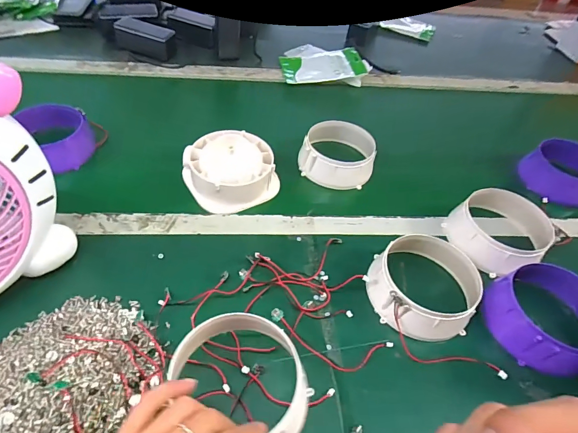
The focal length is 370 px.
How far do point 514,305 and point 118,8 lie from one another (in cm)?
94.5

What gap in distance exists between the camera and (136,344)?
382mm

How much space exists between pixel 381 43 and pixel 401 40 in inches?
2.38

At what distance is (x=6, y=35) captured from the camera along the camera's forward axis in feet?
2.56

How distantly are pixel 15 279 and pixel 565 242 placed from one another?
2.484 ft

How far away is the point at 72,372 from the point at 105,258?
0.15 m

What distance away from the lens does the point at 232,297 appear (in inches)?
17.29

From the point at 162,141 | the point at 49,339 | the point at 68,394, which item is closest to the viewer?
the point at 68,394

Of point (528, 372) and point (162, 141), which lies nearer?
point (528, 372)

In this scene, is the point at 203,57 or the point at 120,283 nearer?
the point at 120,283

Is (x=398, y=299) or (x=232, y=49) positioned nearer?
(x=398, y=299)

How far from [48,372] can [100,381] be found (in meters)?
0.05

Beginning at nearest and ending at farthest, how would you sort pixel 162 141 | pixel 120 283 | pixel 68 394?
1. pixel 68 394
2. pixel 120 283
3. pixel 162 141

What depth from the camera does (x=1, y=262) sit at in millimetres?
359

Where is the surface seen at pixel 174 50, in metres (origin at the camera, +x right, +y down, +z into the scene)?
(-0.256, -0.369, 0.800)

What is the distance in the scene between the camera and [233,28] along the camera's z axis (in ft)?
2.55

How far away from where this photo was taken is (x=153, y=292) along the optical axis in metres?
0.43

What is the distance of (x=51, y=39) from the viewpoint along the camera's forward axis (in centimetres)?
83.2

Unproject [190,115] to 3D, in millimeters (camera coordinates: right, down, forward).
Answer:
(-250, -255, 912)

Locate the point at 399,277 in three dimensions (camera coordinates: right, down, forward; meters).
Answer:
(0.144, 0.081, 0.499)

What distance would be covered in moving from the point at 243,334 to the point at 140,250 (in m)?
0.18

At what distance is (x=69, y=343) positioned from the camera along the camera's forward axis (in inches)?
14.27

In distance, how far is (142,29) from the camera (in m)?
0.76
